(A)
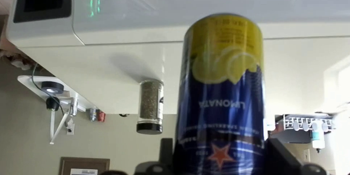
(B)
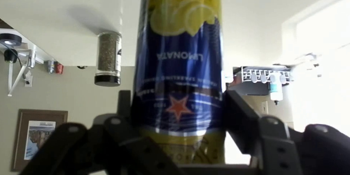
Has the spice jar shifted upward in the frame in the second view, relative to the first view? Yes.
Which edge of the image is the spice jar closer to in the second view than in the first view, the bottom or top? Top.
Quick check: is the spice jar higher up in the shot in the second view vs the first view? Yes.
